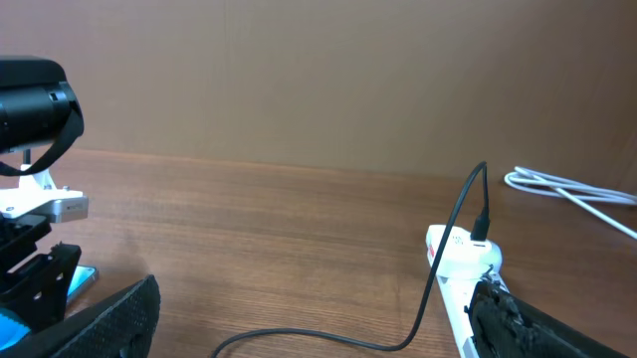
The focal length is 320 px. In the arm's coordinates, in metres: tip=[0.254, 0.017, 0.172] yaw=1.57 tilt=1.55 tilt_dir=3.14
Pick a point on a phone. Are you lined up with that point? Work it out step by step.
Phone: at (85, 276)
Spot straight below the gripper: below the image
Error right in the image ≈ -0.231 m
Error up in the image ≈ 0.186 m
Image right, in the arm's axes = (cos(yaw), sin(yaw)) = (cos(1.57), sin(1.57)) = (0.001, 1.000)
Image up, in the arm's axes = (-sin(yaw), cos(yaw)) = (-1.000, 0.001)
Move = error right × image right + error up × image up = -0.231 × (0.001, 1.000) + 0.186 × (-1.000, 0.001) = (-0.186, -0.231) m
Goal = tip + move = (0.254, 0.017) + (-0.186, -0.231) = (0.068, -0.214) m
Length of the move = √((-0.186)² + (-0.231)²) = 0.297 m
Lined up (within 0.02 m)? 0.297 ≥ 0.02, so no
